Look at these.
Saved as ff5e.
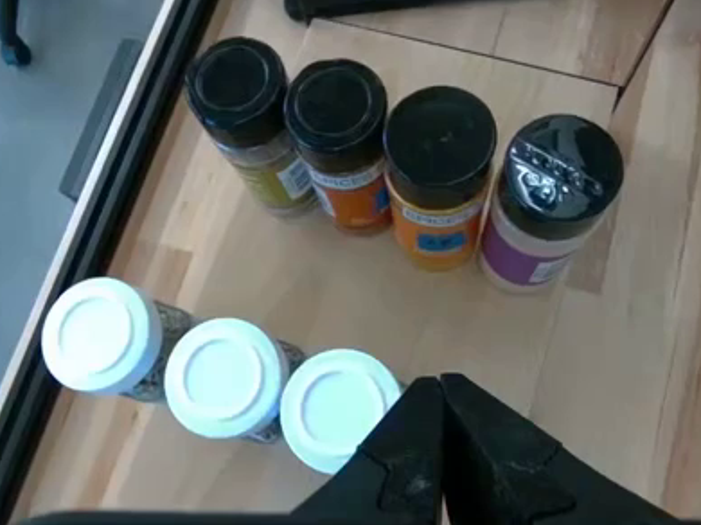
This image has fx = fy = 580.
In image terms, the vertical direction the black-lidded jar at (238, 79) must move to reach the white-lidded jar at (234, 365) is down.
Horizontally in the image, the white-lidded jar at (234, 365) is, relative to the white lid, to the left.
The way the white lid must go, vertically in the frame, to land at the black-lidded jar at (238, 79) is up.
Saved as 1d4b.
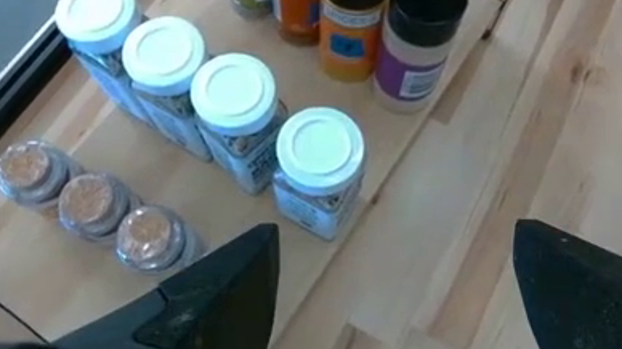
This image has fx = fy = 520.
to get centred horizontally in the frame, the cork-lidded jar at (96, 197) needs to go right.
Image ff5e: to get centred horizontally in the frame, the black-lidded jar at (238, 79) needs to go right.
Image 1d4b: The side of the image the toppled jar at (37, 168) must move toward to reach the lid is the right.
